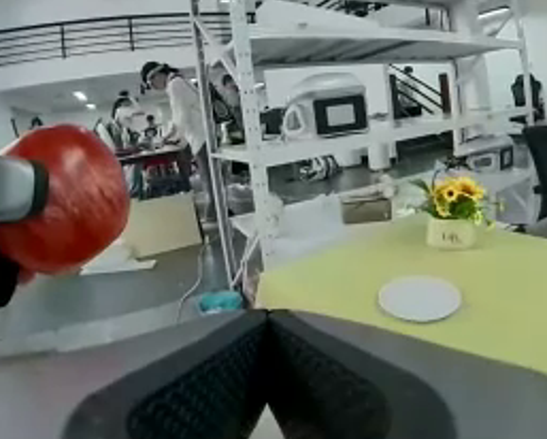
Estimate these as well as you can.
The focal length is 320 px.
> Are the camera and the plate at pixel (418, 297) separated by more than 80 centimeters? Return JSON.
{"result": false}
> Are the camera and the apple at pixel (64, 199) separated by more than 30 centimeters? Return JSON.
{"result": false}
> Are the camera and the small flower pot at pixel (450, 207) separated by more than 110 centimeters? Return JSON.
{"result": false}
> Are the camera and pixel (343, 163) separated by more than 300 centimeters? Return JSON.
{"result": true}
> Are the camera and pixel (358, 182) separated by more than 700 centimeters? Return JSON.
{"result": false}
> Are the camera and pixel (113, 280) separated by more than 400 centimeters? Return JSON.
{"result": false}
